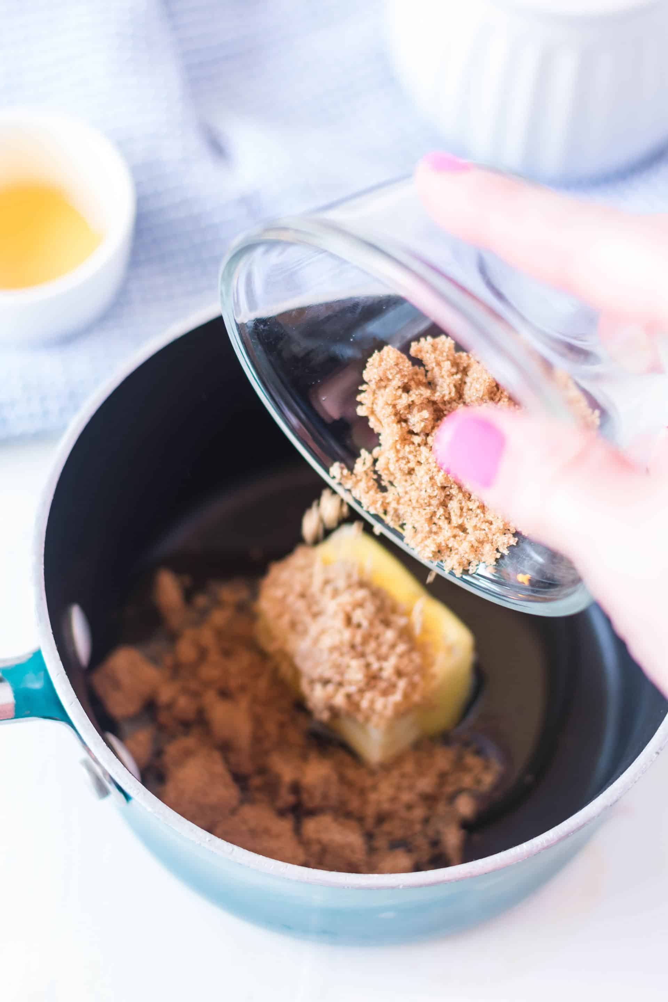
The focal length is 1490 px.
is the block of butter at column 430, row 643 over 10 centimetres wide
no

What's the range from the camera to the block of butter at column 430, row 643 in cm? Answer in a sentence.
The photo places the block of butter at column 430, row 643 at a depth of 36.3 centimetres.

